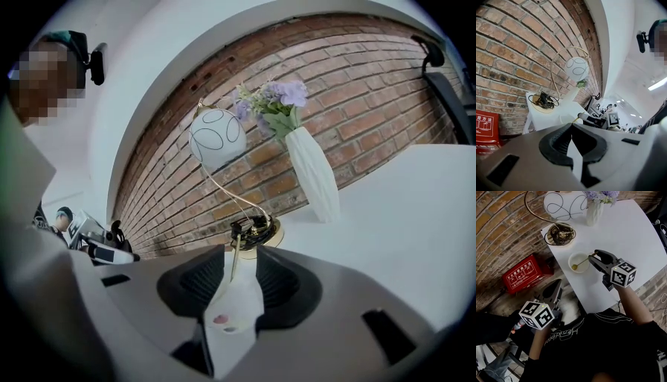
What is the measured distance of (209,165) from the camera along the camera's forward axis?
24.1 centimetres

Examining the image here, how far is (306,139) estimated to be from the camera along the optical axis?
0.188m

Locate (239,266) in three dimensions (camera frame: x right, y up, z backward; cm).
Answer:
(0.1, -18.4, -24.2)

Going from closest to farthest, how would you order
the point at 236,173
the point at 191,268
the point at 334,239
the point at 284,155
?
the point at 191,268, the point at 334,239, the point at 284,155, the point at 236,173

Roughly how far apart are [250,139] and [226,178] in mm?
163

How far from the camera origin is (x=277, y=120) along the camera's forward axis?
0.623 feet

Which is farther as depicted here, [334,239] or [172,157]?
[172,157]

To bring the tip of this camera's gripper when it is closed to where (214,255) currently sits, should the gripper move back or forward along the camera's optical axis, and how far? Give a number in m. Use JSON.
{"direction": "back", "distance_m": 0.020}

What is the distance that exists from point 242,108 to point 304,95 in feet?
0.377

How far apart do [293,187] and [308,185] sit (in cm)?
13.1

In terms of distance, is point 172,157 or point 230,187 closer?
point 230,187

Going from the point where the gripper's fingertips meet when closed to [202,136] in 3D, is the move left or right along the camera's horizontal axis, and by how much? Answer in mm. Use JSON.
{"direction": "left", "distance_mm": 61}

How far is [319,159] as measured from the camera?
18.6 centimetres

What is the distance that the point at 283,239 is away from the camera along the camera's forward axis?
255mm

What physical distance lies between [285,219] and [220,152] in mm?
280

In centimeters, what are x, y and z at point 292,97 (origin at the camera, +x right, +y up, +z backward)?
(8.8, 15.3, -14.3)

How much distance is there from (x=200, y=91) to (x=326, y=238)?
63.3 cm

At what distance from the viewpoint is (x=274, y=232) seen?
25.3 centimetres

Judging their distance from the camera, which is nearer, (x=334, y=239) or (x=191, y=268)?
(x=191, y=268)

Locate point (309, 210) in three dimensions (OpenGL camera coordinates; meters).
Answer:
(0.214, -0.062, -0.309)

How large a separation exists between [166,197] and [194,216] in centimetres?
20.7

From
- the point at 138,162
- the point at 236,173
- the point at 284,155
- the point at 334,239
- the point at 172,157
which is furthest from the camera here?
the point at 138,162

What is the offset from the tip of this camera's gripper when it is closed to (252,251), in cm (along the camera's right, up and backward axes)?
(3.7, -9.2, -14.0)

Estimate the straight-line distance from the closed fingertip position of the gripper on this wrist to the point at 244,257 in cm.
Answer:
19.2

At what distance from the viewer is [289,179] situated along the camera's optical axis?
1.140 ft

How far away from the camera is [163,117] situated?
0.450 m

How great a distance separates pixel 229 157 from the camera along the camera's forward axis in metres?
0.231
